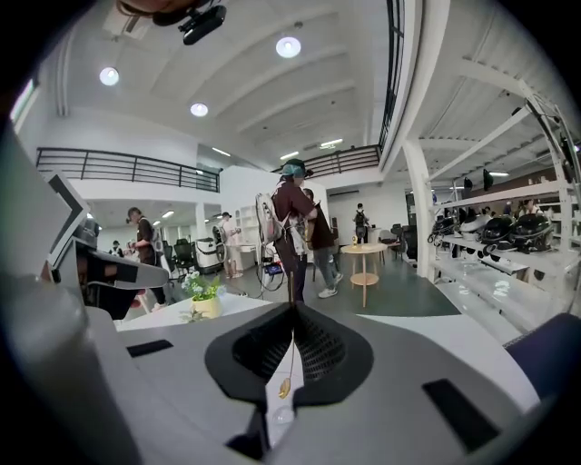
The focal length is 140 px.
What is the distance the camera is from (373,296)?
1.905m

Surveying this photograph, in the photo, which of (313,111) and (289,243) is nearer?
(289,243)

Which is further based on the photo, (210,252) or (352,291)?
(210,252)

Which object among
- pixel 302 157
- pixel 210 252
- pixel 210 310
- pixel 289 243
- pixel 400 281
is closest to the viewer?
pixel 210 310

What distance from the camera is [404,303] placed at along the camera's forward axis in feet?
4.974

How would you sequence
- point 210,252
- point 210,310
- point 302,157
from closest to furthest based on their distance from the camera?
point 210,310 → point 210,252 → point 302,157

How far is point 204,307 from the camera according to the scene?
1.424 feet

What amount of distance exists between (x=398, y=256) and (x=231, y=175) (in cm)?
694.7

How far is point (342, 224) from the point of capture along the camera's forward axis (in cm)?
614.5

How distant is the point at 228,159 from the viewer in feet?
25.074

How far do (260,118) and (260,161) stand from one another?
3.338m

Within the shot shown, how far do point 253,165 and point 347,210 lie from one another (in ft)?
22.820

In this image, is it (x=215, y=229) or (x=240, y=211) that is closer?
(x=215, y=229)

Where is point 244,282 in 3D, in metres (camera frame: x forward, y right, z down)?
(3.303, -1.262, 1.274)

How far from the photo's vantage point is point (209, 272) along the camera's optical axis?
4.190 m

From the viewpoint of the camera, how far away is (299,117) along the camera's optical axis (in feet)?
19.689

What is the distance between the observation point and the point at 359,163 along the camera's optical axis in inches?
198.01

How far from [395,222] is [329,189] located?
130.43 inches

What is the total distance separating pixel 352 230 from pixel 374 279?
4514mm

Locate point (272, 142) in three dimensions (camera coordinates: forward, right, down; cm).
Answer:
(786.1, -136.1, -585.8)

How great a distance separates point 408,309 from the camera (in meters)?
1.377

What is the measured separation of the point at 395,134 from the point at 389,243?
109.15 inches

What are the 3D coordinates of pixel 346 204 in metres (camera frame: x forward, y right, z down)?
(6.025, 2.400, -1.304)
